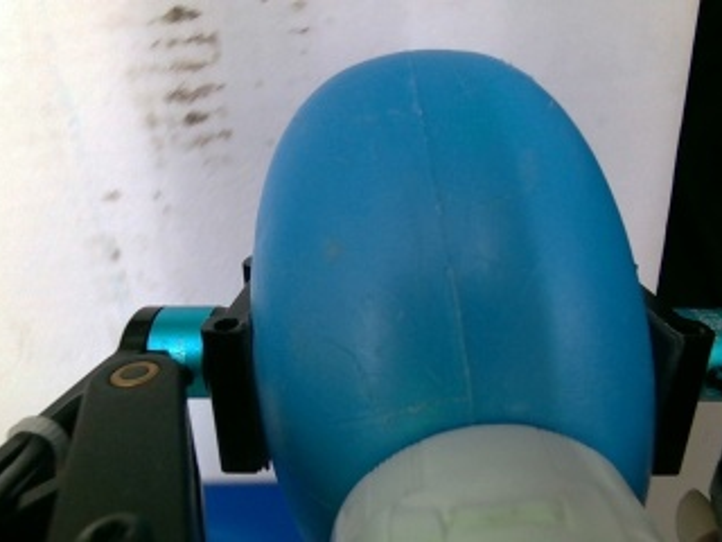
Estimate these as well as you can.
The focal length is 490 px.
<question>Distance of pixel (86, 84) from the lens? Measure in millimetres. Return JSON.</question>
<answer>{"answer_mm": 240}</answer>
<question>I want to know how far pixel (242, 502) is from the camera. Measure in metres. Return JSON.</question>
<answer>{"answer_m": 0.295}</answer>
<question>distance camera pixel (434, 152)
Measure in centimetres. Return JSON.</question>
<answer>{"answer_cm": 7.3}</answer>
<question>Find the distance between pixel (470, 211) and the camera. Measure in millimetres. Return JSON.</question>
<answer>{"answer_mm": 70}</answer>
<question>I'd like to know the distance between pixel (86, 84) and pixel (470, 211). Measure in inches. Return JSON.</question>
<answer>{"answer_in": 9.4}</answer>
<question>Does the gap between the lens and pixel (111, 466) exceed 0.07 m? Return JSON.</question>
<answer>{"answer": false}</answer>
